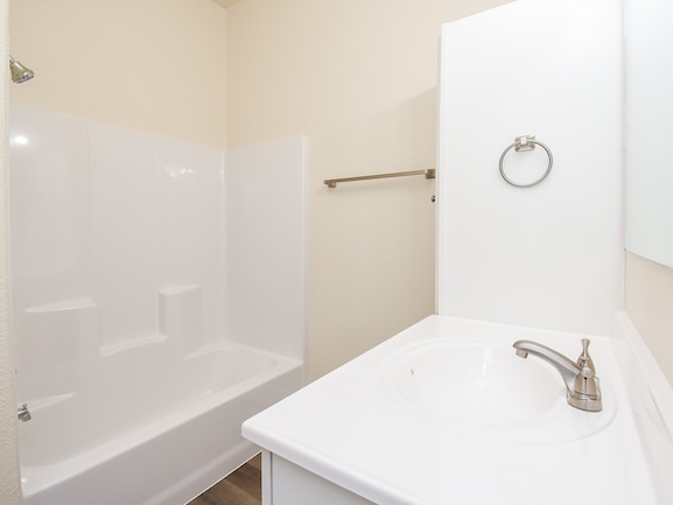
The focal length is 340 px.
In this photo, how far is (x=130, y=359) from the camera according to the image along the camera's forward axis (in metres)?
1.78

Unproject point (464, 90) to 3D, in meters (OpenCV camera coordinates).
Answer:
(0.42, -0.53, 1.12)

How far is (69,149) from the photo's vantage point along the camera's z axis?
5.19ft

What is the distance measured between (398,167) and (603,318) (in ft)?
3.20

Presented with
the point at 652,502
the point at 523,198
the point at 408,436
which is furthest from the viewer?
the point at 523,198

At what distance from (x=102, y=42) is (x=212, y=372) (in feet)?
6.07

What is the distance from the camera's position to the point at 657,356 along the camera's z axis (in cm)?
53

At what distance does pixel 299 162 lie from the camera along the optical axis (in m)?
1.88

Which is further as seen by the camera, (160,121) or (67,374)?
(160,121)

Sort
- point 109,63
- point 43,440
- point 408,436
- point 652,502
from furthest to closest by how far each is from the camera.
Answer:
point 109,63
point 43,440
point 408,436
point 652,502

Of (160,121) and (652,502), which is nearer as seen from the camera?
(652,502)

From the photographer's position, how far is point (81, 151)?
1.62m

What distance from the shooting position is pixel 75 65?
1605 mm

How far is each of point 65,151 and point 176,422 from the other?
4.25 feet

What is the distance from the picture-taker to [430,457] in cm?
45

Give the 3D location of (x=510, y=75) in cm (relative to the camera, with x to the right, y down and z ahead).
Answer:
(53, -54, 104)

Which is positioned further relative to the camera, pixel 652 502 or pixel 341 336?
pixel 341 336

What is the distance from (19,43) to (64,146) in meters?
0.42

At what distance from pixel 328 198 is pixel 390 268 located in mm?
504

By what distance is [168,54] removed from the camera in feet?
6.44

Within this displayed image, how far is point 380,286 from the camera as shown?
1655 mm

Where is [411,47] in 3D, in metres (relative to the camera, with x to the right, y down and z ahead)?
(0.33, -0.91, 1.52)

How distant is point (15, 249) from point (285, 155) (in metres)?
1.27
